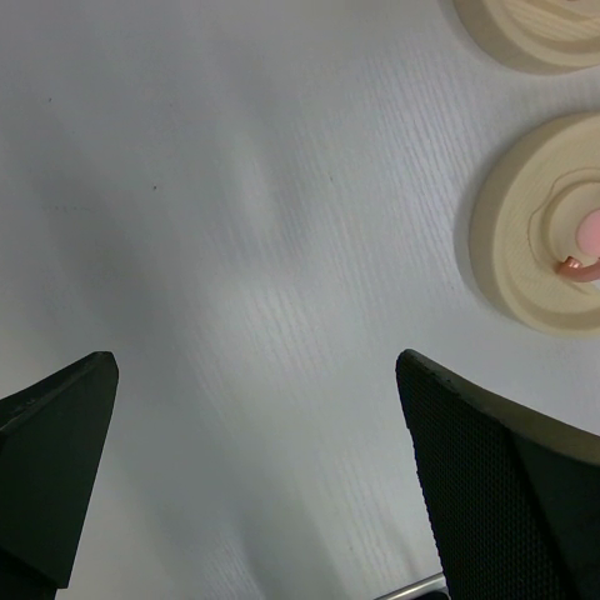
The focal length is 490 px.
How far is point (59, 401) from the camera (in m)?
0.109
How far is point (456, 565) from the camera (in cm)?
10.5
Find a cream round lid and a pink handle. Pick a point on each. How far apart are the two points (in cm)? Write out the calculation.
Cream round lid: at (555, 231), depth ≈ 24.3 cm
Pink handle: at (571, 269), depth ≈ 24.4 cm
Gap across the image ≈ 2.1 cm
Depth gap = 24.4 - 24.3 = 0.1 cm
Total distance = sqrt(gap across the image^2 + depth gap^2) = sqrt(2.1^2 + 0.1^2) = 2.1 cm
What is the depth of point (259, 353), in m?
0.262
